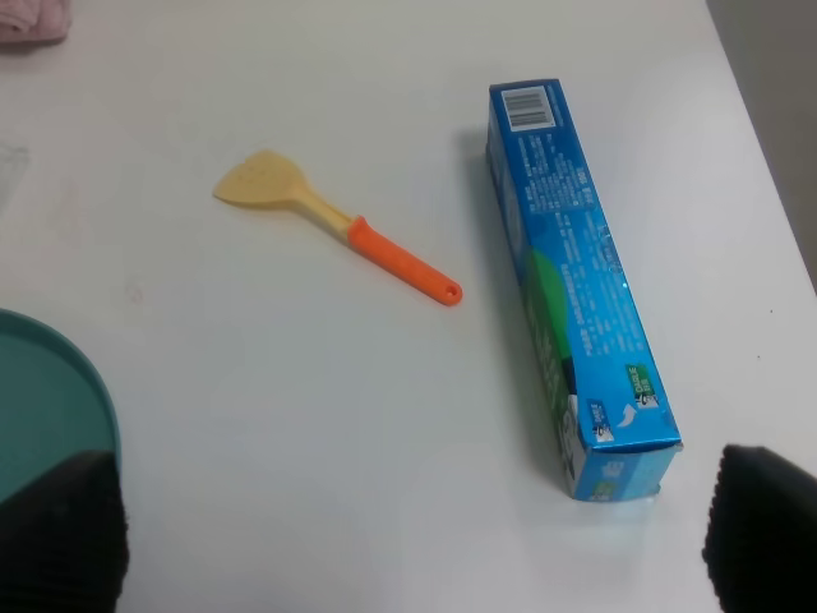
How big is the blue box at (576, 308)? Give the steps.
Real span ~ 24.3 cm
Opposite edges: (506, 84), (635, 498)
Span in the image = sqrt((635 - 506)**2 + (498 - 84)**2) = 434 px
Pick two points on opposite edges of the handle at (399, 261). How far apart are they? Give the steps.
Real span ~ 7.7 cm
Opposite edges: (350, 227), (457, 302)
Span in the image = sqrt((457 - 350)**2 + (302 - 227)**2) = 131 px
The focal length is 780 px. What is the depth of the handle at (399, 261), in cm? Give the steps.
Distance from the camera = focal length * real span / span in the image = 780 * 7.7 / 131 = 45.8 cm
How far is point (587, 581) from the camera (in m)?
0.355
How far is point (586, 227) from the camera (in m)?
0.397
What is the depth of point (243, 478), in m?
0.383
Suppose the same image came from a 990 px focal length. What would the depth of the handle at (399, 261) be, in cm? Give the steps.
Distance from the camera = focal length * real span / span in the image = 990 * 7.7 / 131 = 58.2 cm
